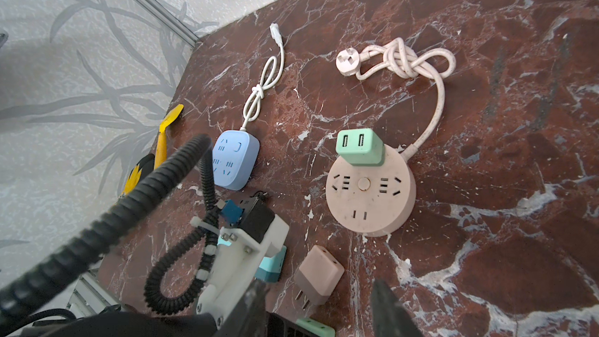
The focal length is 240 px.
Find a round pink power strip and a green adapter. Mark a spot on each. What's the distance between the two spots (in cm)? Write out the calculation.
Round pink power strip: pixel (370, 194), depth ~ 26.8 cm
Green adapter: pixel (360, 148), depth ~ 24.4 cm
Gap in the image plane ~ 5.0 cm
Depth gap = 26.8 - 24.4 = 2.4 cm
Total distance = sqrt(gap in the image plane**2 + depth gap**2) = sqrt(5.0**2 + 2.4**2) = 5.5 cm
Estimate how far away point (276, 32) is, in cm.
51.8
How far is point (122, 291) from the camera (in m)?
0.509
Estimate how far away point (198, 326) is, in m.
0.167
